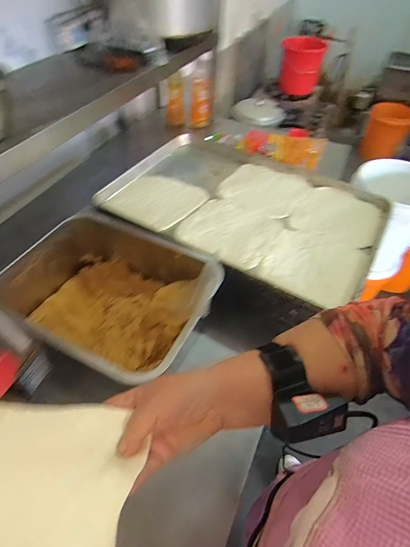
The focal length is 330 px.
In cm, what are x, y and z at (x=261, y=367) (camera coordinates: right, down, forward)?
(5.5, 9.2, 31.9)

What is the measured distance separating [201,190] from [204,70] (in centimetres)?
59.3

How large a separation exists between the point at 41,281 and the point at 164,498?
552 millimetres

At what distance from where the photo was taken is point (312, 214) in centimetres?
77.3

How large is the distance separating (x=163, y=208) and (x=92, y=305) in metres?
0.274

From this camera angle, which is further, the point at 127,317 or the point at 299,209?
the point at 299,209

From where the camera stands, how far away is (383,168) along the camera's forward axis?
1.388 m

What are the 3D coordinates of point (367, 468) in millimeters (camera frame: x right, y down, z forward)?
(125, 149, 250)

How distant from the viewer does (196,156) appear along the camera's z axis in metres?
0.925

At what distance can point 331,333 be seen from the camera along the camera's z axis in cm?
33.1

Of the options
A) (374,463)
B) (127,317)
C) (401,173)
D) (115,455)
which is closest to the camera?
(374,463)

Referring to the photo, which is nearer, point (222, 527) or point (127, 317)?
point (127, 317)

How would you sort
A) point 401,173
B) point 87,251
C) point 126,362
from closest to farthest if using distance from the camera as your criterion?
point 126,362 < point 87,251 < point 401,173

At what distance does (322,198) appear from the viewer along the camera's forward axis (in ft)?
2.680

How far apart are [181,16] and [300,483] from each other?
3.558 feet

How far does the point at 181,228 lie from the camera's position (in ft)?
2.312

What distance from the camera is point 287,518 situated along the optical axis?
1.131ft

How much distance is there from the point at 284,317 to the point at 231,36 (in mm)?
2141

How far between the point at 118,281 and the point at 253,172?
1.539 feet

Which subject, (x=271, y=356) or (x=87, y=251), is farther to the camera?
(x=87, y=251)

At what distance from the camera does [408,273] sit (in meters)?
1.676

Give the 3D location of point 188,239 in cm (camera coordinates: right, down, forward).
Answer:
(-3.5, -7.1, 67.8)

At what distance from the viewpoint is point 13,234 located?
900 millimetres
